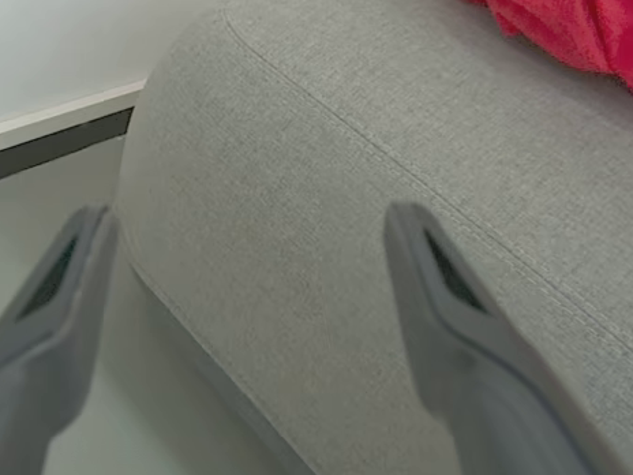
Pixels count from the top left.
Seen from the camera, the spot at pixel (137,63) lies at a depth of 0.75 m.
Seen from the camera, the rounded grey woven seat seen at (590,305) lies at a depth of 0.35 m.
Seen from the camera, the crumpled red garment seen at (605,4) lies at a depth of 0.38 m.
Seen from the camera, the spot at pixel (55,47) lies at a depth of 0.64 m.
